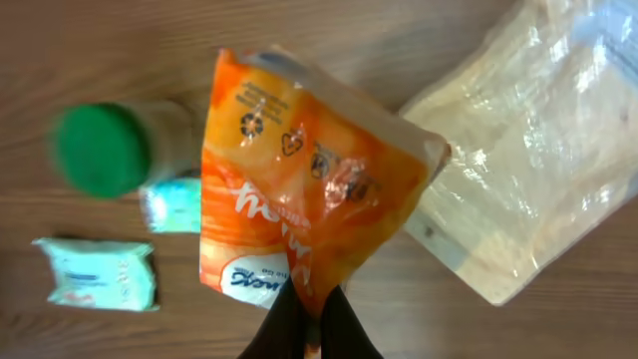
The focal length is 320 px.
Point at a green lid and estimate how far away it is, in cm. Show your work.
Location: (103, 146)
Edge pixels: (56, 150), (150, 150)
Size in the image = 150 − 56 = 94 px
True size ≈ 6.4 cm
Distance = focal length × true size ÷ size in the image = 320 × 6.4 ÷ 94 = 21.8 cm
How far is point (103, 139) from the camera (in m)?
0.212
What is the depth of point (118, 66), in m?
0.286
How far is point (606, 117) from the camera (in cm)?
21.6
